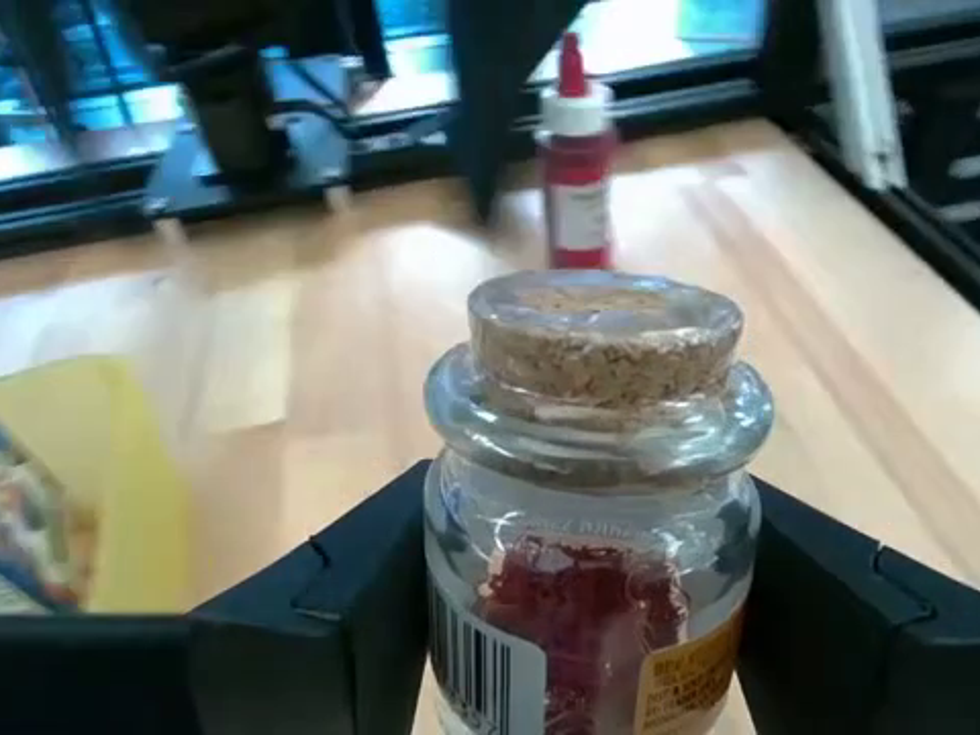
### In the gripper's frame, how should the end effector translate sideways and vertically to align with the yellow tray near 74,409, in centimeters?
left 17.5 / down 4.2

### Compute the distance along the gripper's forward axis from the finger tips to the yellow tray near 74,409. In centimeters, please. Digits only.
13.1

